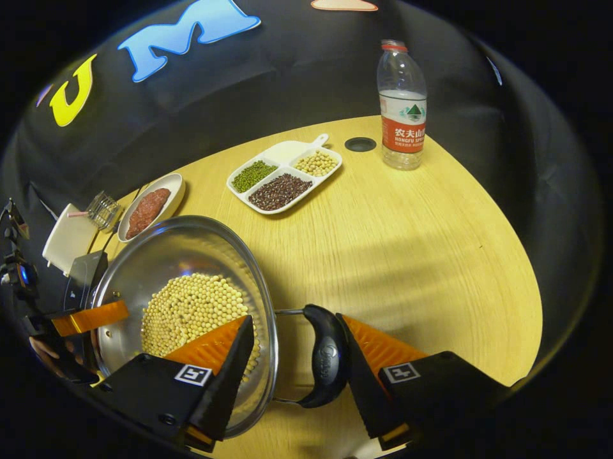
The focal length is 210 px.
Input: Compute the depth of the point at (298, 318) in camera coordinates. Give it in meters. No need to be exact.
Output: roughly 0.17m
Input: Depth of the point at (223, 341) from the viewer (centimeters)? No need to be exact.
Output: roughly 10cm
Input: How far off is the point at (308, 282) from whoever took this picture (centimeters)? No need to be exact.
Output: roughly 19cm
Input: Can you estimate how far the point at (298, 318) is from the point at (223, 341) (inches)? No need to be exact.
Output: roughly 3in
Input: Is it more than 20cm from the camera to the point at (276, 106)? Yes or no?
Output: yes
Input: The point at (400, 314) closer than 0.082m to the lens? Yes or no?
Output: no
